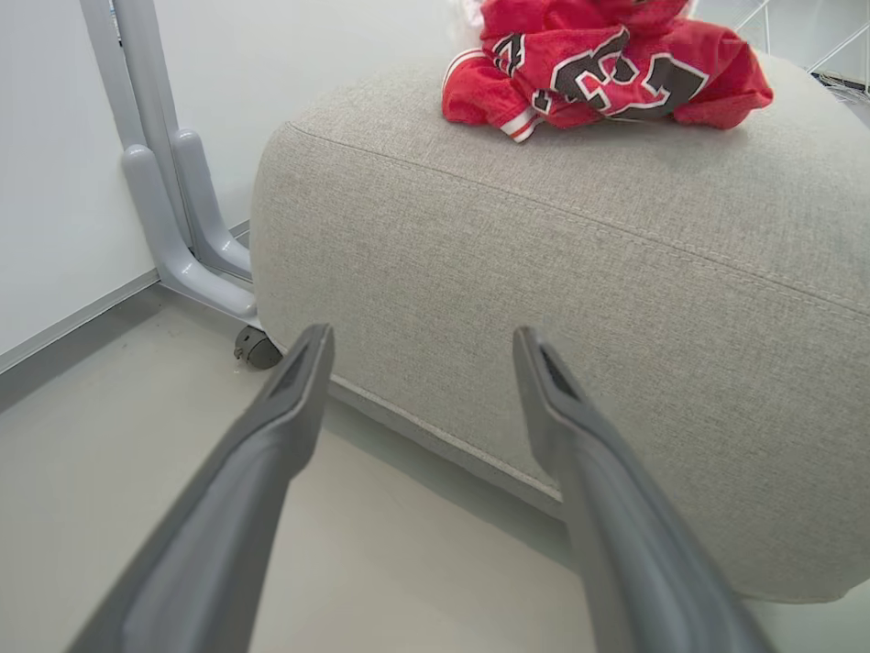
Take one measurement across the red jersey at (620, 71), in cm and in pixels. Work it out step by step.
Physical size ≈ 20.1 cm
Edge pixels: (446, 71), (762, 71)
Size in pixels = 762 − 446 = 316 px
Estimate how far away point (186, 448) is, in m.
0.462
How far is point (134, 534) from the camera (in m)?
0.392
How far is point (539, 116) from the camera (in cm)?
28.6
